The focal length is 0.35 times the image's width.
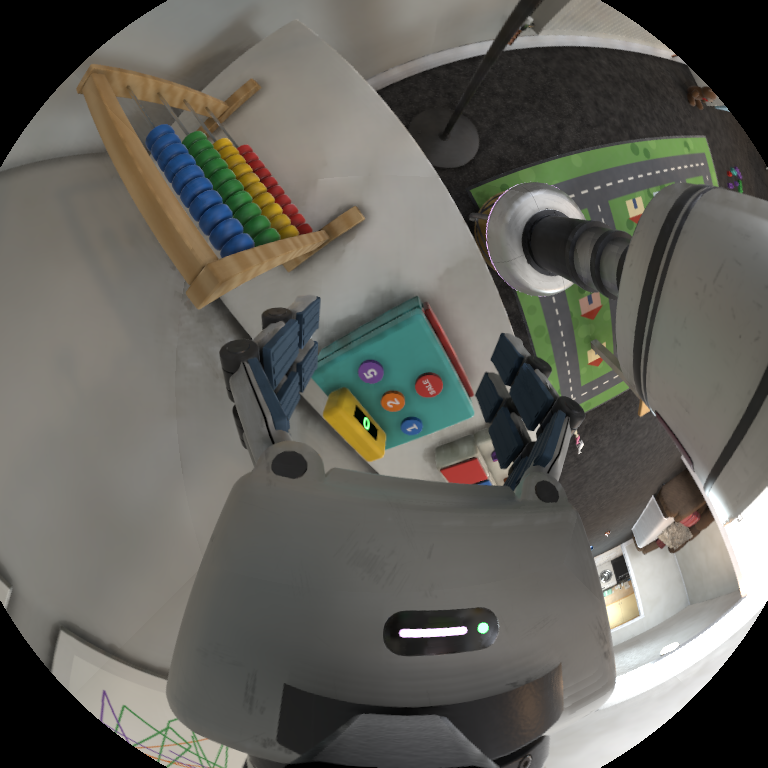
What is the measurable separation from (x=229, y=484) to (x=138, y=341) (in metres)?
0.24

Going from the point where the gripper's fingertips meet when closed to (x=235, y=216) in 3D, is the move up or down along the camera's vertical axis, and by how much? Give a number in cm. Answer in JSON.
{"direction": "up", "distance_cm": 13.4}

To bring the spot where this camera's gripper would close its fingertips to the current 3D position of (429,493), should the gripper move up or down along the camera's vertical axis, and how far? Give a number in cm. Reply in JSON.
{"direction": "down", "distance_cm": 4.0}

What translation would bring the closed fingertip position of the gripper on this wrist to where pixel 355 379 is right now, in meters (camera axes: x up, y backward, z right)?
(-0.009, -0.236, -0.054)

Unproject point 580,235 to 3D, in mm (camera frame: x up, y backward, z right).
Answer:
(299, -373, 396)

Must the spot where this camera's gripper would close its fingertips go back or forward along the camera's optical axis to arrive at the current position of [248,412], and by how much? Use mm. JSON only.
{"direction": "back", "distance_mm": 80}

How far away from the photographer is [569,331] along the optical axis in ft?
3.63

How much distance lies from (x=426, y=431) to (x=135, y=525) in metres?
0.44

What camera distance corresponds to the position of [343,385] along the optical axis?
1.282 ft

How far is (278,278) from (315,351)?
0.999 ft

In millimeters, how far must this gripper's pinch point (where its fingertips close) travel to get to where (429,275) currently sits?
271

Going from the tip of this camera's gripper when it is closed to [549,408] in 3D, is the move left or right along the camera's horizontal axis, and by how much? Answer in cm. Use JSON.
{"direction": "right", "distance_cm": 6.1}

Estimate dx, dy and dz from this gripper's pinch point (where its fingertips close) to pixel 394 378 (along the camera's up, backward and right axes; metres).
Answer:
(-0.008, -0.230, 0.003)

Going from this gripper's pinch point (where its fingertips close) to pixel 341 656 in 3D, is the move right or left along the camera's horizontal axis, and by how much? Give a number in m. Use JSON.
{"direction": "left", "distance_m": 0.018}

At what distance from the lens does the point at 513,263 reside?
0.62m

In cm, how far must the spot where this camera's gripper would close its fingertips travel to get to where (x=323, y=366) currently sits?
25.1

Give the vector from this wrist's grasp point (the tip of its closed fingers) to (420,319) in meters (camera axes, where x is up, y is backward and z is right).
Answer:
(0.065, -0.177, 0.033)

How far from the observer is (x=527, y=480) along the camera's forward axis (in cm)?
5.7

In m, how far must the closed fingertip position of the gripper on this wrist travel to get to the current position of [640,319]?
0.27

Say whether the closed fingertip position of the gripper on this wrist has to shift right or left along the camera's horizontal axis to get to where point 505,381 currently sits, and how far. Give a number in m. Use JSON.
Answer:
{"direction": "right", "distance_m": 0.052}
